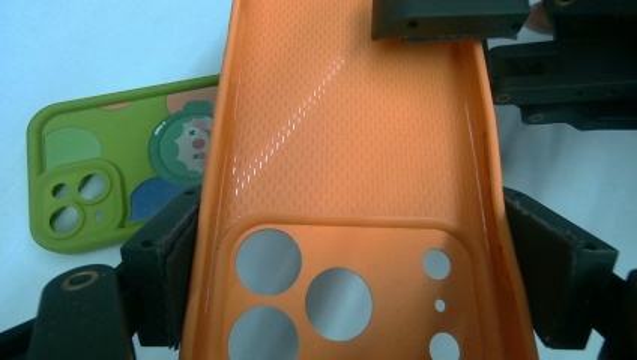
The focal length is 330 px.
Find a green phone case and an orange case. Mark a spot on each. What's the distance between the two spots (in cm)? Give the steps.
Green phone case: pixel (117, 144), depth: about 15.7 cm
Orange case: pixel (355, 159), depth: about 8.3 cm
Gap in the image plane: about 10.7 cm
Depth gap = 15.7 - 8.3 = 7.4 cm
Straight-line distance = sqrt(gap in the image plane^2 + depth gap^2) = sqrt(10.7^2 + 7.4^2) = 13.0 cm
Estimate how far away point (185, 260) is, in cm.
6.5
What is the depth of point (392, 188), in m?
0.080
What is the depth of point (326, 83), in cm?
9.1
